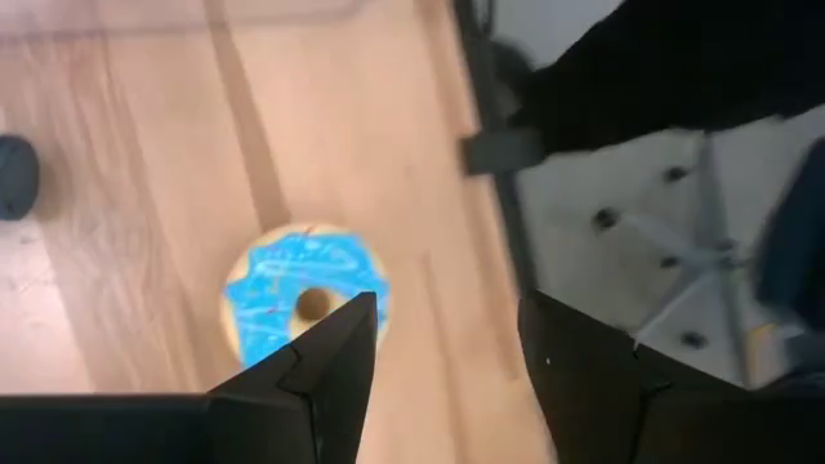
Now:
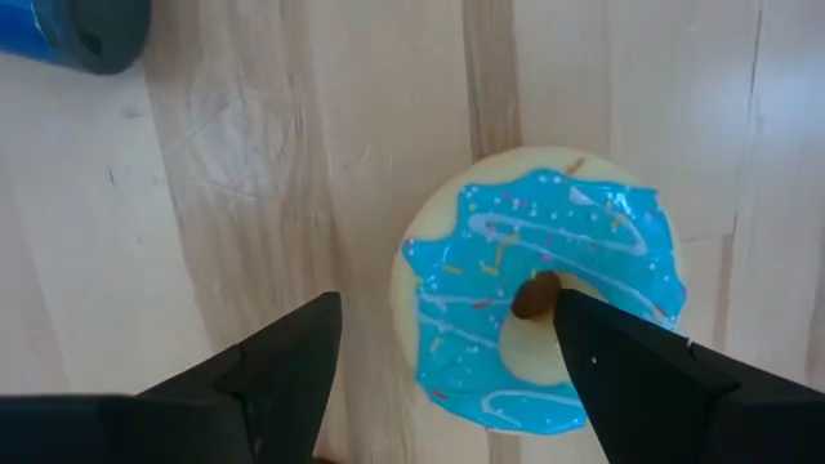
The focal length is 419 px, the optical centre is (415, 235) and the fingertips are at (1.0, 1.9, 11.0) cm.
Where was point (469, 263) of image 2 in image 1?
[260, 289]
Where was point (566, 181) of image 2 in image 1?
[304, 238]
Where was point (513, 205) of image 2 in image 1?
[278, 255]
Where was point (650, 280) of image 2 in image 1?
[364, 282]
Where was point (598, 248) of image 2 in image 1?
[328, 269]
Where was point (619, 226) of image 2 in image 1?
[334, 256]
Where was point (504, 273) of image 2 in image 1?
[282, 292]
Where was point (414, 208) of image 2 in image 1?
[229, 267]
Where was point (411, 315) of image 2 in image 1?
[232, 325]
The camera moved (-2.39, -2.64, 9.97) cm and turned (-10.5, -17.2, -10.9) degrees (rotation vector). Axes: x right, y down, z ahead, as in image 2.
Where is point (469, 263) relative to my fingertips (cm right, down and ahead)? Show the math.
Match in image 1: (260, 289)
Lens distortion: small
With the camera's turn undone = (260, 289) rotated by (10.5, 17.2, 10.9) degrees = (392, 194)
Shift in x = 392 - 469 = -77 px
Pixels from centre = 392 - 415 = -23 px
Depth = (focal length × move right - pixels from centre × move ahead) / shift = (419 × (-2.39) - (-23) × 9.97) / (-77) = (-1001.41 - (-229.31)) / (-77) = -772.1 / (-77) = 10.0 cm
Right of the camera = (x - centre x) × depth / focal length = (469 - 415) × 10.0 / 419 = 1.3 cm
Down from the camera = (y - centre y) × depth / focal length = (263 - 235) × 10.0 / 419 = 0.7 cm
Offset = (right, down, depth) - fingertips = (1.3, 0.7, 10.0) - (1.0, 1.9, 11.0) = (0.3, -1.2, -1.0) cm
Would the fingertips close on that exact spot? maybe
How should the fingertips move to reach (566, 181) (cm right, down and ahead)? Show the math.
Match in image 1: (304, 238)
Lens distortion: small
With the camera's turn undone = (304, 238) rotated by (10.5, 17.2, 10.9) degrees = (440, 152)
Shift in x = 440 - 566 = -126 px
Pixels from centre = 440 - 415 = 25 px
Depth = (focal length × move right - pixels from centre × move ahead) / shift = (419 × (-2.39) - 25 × 9.97) / (-126) = (-1001.41 - 249.25) / (-126) = -1250.66 / (-126) = 9.9 cm
Right of the camera = (x - centre x) × depth / focal length = (566 - 415) × 9.9 / 419 = 3.6 cm
Down from the camera = (y - centre y) × depth / focal length = (181 - 235) × 9.9 / 419 = -1.3 cm
Offset = (right, down, depth) - fingertips = (3.6, -1.3, 9.9) - (1.0, 1.9, 11.0) = (2.6, -3.2, -1.1) cm
Would the fingertips close on that exact spot? no
